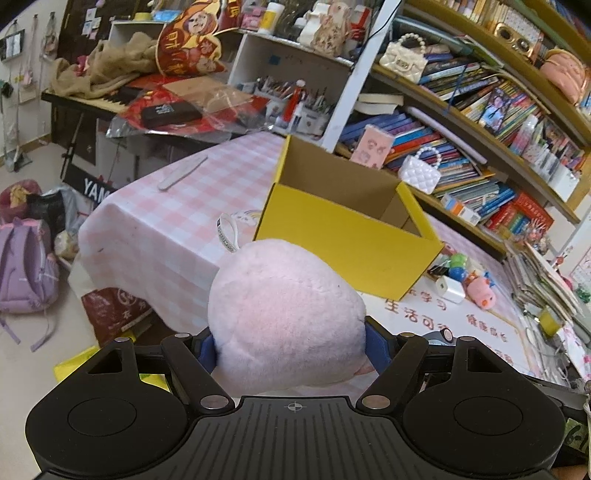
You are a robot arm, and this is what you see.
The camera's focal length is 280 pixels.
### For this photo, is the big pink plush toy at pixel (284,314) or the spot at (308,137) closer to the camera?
the big pink plush toy at pixel (284,314)

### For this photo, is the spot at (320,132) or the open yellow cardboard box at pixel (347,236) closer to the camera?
the open yellow cardboard box at pixel (347,236)

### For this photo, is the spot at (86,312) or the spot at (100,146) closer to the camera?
the spot at (86,312)

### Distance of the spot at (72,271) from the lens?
roughly 76.8 centimetres

